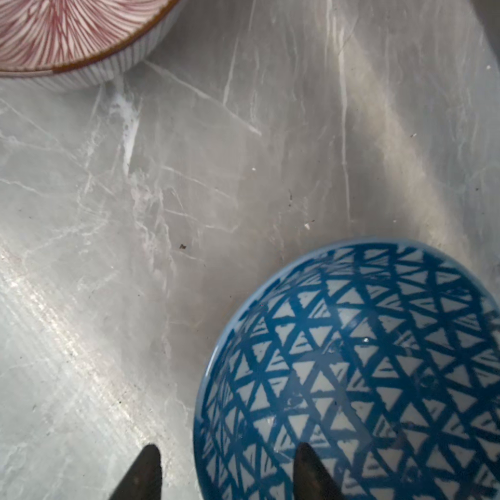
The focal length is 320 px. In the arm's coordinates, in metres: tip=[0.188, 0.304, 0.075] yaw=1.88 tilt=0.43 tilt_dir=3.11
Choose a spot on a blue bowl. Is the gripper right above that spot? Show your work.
Blue bowl: at (375, 396)
Going straight down, the gripper lands at: (220, 426)
Offset right in the image ~ 0.075 m
Offset up in the image ~ -0.002 m
Image right, in the arm's axes = (cos(yaw), sin(yaw)) = (cos(1.88), sin(1.88)) = (-0.304, 0.953)
Image up, in the arm's axes = (-sin(yaw), cos(yaw)) = (-0.953, -0.304)
Move = offset right * image right + offset up * image up = 0.075 * (-0.304, 0.953) + (-0.002) * (-0.953, -0.304) = (-0.021, 0.072) m
Goal = tip + move = (0.188, 0.304) + (-0.021, 0.072) = (0.167, 0.376) m
Distance to move = sqrt((-0.021)**2 + 0.072**2) = 0.075 m
Lined up (within 0.02 m)? 0.075 >= 0.02, so no
